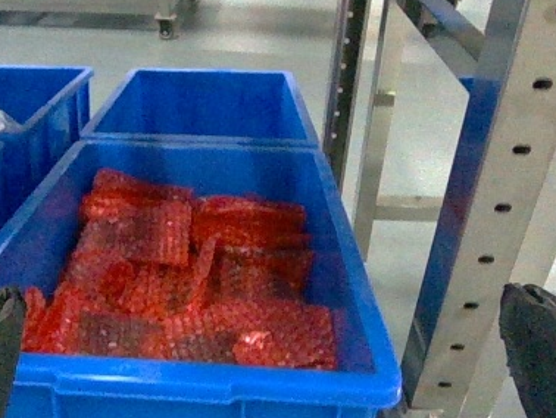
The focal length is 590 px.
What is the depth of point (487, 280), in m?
0.466
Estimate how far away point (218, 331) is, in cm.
54.7
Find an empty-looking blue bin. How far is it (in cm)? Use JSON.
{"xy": [158, 105], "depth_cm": 129.0}
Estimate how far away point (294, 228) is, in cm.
75.3
